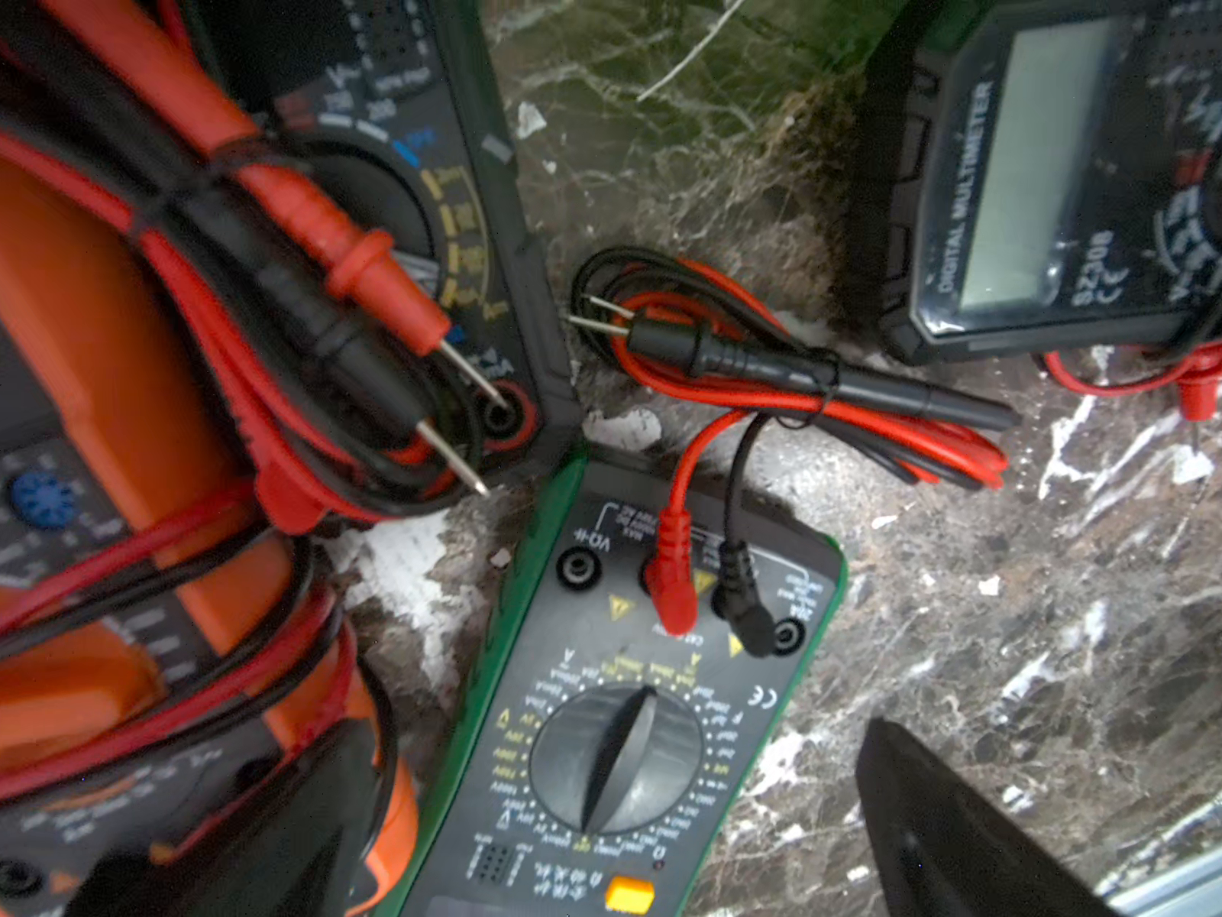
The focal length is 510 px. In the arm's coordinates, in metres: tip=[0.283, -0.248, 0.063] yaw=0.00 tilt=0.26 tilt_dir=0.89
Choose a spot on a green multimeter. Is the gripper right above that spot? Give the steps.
Green multimeter: at (613, 715)
Spot straight below the gripper: (596, 655)
Error right in the image: about 0.004 m
Error up in the image: about -0.016 m
Image right, in the arm's axes = (cos(yaw), sin(yaw)) = (cos(0.00), sin(0.00)) = (1.000, 0.000)
Image up, in the arm's axes = (-sin(yaw), cos(yaw)) = (0.000, 1.000)
Move = error right * image right + error up * image up = 0.004 * (1.000, 0.000) + (-0.016) * (0.000, 1.000) = (0.004, -0.016) m
New position = tip + move = (0.283, -0.248) + (0.004, -0.016) = (0.287, -0.264) m
Length of the move = sqrt(0.004^2 + (-0.016)^2) = 0.016 m
Lined up (within 0.02 m)? 0.016 < 0.02, so yes
